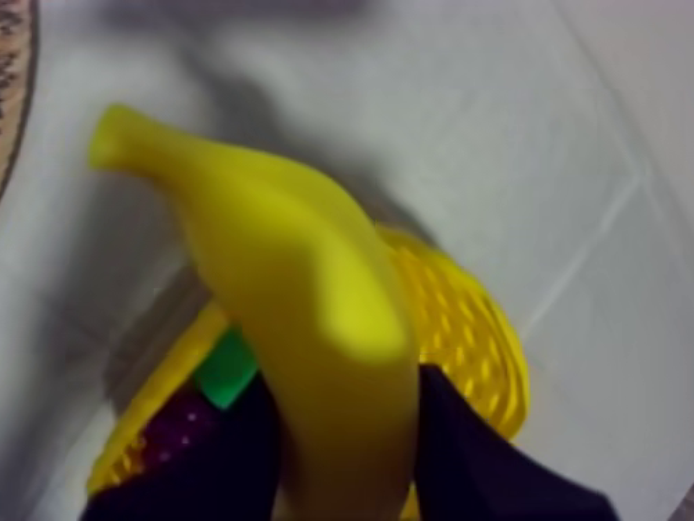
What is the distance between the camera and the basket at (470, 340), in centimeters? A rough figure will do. around 27 centimeters
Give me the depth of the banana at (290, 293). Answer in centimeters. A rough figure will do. around 10 centimeters
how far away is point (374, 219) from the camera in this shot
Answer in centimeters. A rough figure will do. around 32 centimeters
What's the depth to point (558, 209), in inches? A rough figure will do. around 15 inches
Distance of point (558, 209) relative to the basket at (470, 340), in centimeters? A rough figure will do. around 15 centimeters
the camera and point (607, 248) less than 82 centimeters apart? yes
